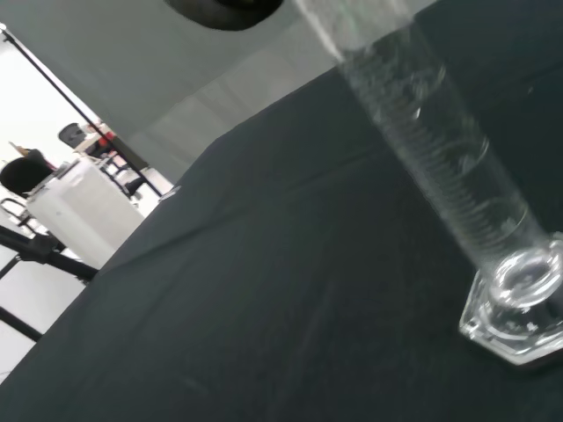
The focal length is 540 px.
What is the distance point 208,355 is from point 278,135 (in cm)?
38.2

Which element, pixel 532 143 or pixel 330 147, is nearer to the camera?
pixel 532 143

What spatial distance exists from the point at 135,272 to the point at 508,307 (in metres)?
0.48

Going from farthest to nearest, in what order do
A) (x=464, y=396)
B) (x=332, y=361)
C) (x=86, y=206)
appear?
(x=86, y=206) → (x=332, y=361) → (x=464, y=396)

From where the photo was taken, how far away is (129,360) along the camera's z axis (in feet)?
1.42

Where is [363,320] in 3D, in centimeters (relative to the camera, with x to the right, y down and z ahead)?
(4.1, 5.6, 27.5)

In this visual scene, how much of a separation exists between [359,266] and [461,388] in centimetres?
11.9

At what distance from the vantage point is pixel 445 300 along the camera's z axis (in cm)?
24.7

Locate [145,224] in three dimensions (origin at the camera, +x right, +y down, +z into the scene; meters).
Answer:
(-0.201, 0.019, 0.781)

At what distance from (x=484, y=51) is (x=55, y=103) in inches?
257.33

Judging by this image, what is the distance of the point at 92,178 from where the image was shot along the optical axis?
2.54 meters

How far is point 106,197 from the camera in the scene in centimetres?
256.3

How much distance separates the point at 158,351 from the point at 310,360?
6.78 inches

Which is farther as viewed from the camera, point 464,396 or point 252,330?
point 252,330

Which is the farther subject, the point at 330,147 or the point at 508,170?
the point at 330,147

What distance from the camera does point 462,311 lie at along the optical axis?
0.23 m

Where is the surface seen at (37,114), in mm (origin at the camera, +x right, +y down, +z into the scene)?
(-2808, -1109, 6179)

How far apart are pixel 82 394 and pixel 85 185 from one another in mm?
2206

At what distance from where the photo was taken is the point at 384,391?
0.752 feet

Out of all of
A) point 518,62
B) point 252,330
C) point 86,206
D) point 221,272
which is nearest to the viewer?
point 252,330

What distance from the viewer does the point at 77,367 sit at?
0.50 meters

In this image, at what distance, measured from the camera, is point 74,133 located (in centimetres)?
596.9

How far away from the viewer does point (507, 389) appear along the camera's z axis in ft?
0.63
